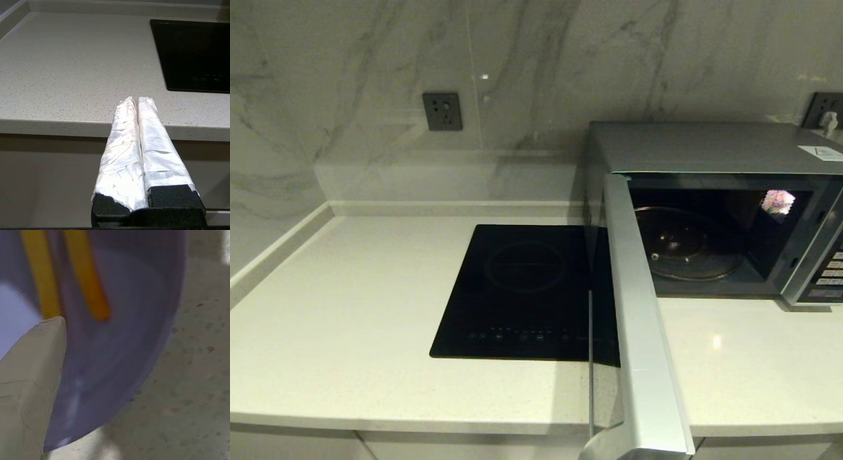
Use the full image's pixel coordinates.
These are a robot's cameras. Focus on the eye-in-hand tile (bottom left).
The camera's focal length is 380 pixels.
Query: If I drew a straight line from the spot at pixel (141, 344) to the spot at pixel (174, 401), how long would it be, in inches? Answer in a sentence.
Result: The vector from the spot at pixel (141, 344) to the spot at pixel (174, 401) has a length of 1.4 inches.
Query: If I'm looking through this camera, how far away is the spot at pixel (180, 427), in inches? Answer in a sentence.
Result: Judging by eye, the spot at pixel (180, 427) is 7.1 inches from the camera.
Query: Give me the range from the camera to the spot at pixel (191, 408). Measure in inches. Answer in a sentence.
Result: Seen from the camera, the spot at pixel (191, 408) lies at a depth of 6.9 inches.
Query: How much distance separates the camera from the spot at pixel (174, 401), in inches? Answer in a sentence.
Result: In this image, the depth of the spot at pixel (174, 401) is roughly 7.0 inches.
Query: Tell me how far into the scene the spot at pixel (205, 406) sits, measured from the camera. Measure in inches. Answer in a sentence.
Result: The picture puts the spot at pixel (205, 406) at a depth of 6.8 inches.
Query: Could you check if the spot at pixel (141, 344) is closer to the camera than 3 inches? Reply YES or NO.
Result: NO
Query: Estimate the camera's range to the spot at pixel (82, 326). Measure in inches. Answer in a sentence.
Result: Looking through the camera, the spot at pixel (82, 326) is about 6.9 inches away.
